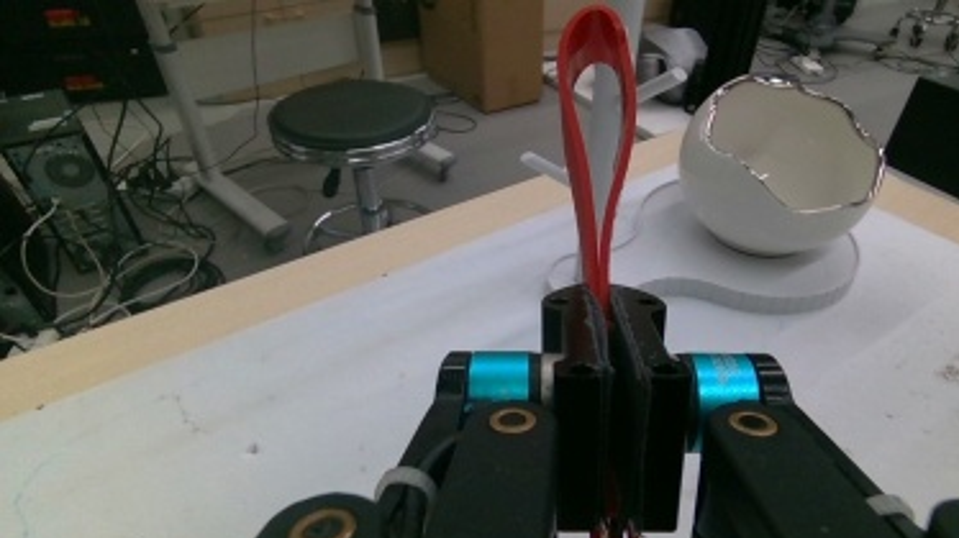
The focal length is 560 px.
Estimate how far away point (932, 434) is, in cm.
30.6
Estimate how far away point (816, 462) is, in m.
0.064
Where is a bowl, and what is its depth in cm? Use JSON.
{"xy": [780, 152], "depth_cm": 43.1}
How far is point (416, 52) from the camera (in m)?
2.503
